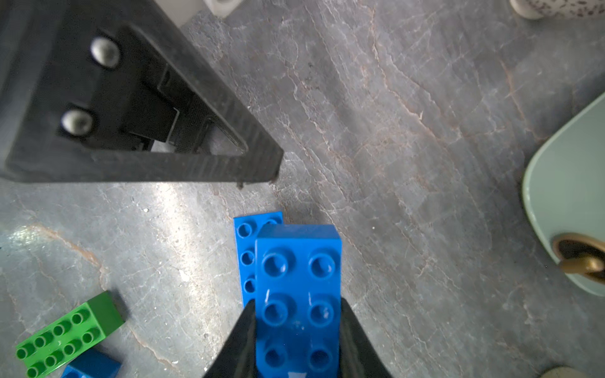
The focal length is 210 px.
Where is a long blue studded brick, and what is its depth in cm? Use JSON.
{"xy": [299, 252], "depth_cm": 7.7}
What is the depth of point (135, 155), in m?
0.069
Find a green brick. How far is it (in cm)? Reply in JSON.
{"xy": [80, 329], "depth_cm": 16.8}
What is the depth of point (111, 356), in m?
0.186
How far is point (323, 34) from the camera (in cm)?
19.7
